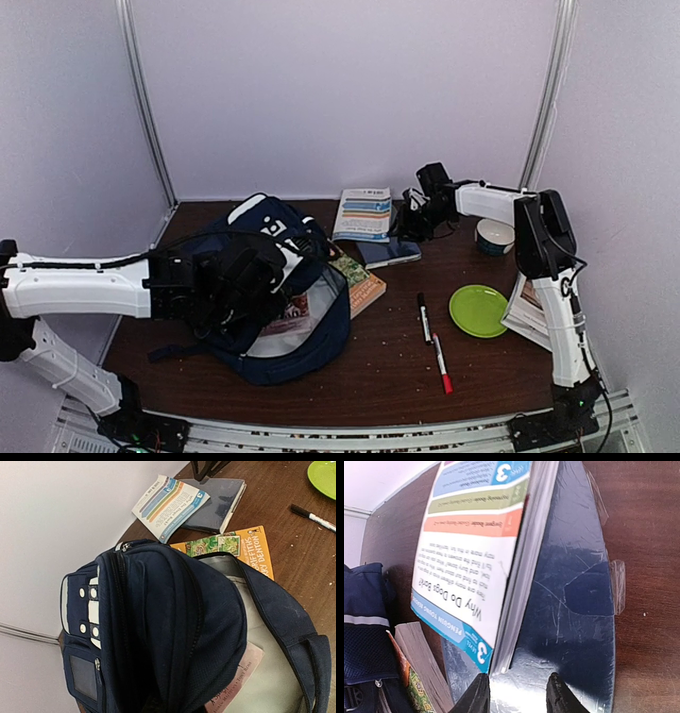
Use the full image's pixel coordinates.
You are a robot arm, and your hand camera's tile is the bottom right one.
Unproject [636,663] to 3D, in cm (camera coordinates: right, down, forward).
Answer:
(8.0, 5.1, 9.0)

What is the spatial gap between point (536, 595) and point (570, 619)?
0.025 metres

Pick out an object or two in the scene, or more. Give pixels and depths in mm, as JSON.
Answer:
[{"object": "cover", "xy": [467, 560], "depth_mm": 122}]

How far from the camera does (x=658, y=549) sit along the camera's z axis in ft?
0.281

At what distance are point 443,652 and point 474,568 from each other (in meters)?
0.094

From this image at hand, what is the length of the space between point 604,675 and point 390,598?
0.300 meters

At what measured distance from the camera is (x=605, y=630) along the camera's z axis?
3.34 inches

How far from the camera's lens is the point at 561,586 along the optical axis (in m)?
0.098

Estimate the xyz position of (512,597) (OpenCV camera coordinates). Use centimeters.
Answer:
(-0.1, 0.7, 10.0)

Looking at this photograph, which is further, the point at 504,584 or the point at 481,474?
the point at 481,474

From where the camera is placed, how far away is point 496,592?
102mm

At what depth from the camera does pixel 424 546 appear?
161mm

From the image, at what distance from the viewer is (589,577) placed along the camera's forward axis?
9.0cm

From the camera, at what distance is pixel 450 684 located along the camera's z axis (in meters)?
0.152

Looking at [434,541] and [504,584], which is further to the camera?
[434,541]

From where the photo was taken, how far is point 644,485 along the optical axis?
0.286ft

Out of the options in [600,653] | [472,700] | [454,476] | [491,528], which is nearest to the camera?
[472,700]

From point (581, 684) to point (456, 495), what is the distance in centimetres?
17.0
